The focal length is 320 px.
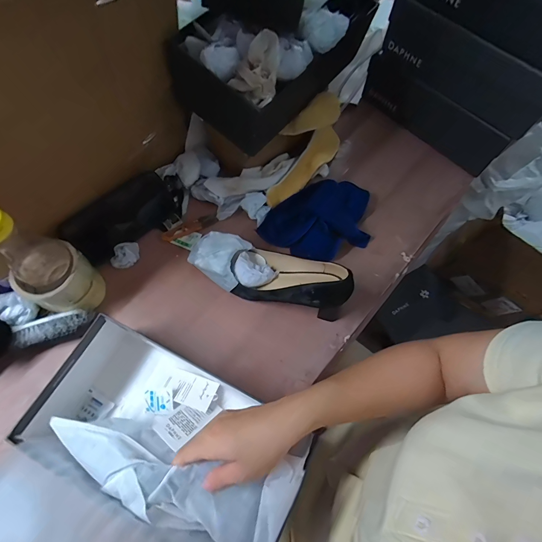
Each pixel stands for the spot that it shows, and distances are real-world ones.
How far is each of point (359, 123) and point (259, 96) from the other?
1.208 feet

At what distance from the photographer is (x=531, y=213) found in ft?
3.479

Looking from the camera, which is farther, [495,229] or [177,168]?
[495,229]

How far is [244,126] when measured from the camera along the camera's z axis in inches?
16.90

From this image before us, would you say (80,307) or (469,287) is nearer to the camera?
(80,307)

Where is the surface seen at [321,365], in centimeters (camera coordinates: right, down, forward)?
(7.3, 13.6, 46.1)

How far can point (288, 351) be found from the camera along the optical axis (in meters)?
0.466

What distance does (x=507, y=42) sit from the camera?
46.4cm

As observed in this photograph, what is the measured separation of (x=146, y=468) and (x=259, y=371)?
0.177 meters

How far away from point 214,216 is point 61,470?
1.297 ft

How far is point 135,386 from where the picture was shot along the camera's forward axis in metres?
0.442

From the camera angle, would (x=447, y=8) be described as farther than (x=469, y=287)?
No

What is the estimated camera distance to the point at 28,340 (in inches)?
17.12

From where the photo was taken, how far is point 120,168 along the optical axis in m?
0.480

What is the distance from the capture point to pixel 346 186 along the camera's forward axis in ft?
1.804

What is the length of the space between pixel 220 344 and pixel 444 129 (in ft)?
1.957

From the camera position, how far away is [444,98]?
0.572 metres

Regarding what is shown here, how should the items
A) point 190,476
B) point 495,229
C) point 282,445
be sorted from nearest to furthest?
point 282,445 < point 190,476 < point 495,229

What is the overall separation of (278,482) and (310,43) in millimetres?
503

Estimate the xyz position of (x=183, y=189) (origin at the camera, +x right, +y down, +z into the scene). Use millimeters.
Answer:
(-156, -146, 569)

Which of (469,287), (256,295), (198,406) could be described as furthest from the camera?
(469,287)

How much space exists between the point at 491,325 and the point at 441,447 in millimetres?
1141

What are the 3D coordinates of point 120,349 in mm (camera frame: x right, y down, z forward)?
(-214, 112, 454)
